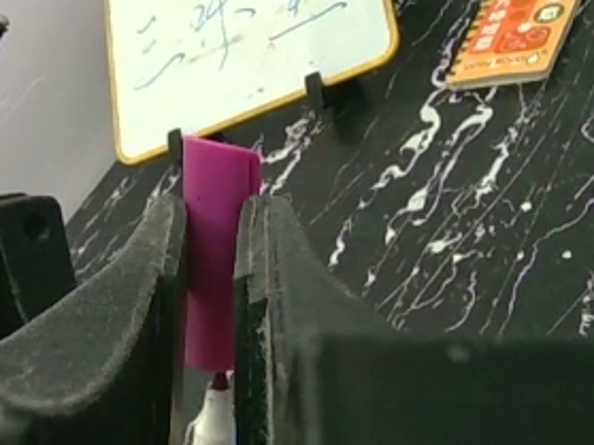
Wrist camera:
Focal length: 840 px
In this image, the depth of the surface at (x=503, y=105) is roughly 55.9 centimeters.
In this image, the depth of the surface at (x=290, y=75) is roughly 68.2 centimeters.
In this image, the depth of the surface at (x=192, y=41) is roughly 75.1 centimeters.
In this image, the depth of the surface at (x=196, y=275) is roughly 14.4 centimeters.
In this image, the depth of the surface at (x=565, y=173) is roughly 48.4 centimeters.
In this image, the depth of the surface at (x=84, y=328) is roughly 8.6 centimeters.
